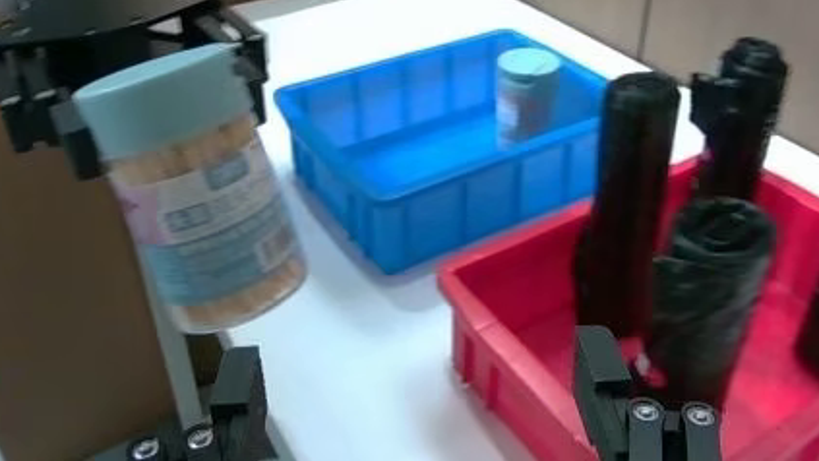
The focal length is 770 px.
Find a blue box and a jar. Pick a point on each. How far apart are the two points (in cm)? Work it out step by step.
Blue box: pixel (397, 153), depth ≈ 64.3 cm
Jar: pixel (169, 121), depth ≈ 21.3 cm
Gap across the image ≈ 6.8 cm
Depth gap = 64.3 - 21.3 = 43.0 cm
Distance = sqrt(gap across the image^2 + depth gap^2) = sqrt(6.8^2 + 43.0^2) = 43.5 cm
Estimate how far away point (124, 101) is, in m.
0.210
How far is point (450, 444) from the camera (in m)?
0.405
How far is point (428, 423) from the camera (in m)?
0.418
